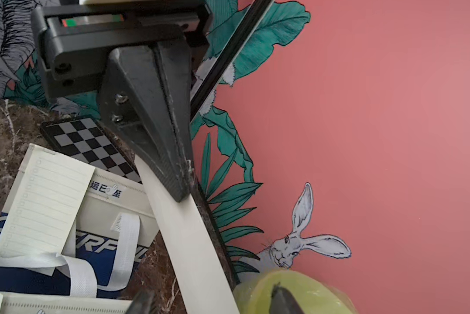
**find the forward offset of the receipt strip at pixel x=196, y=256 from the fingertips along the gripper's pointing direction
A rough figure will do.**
51 mm.

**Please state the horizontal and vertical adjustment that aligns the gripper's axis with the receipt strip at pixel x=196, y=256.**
Left by 7 mm; down by 36 mm.

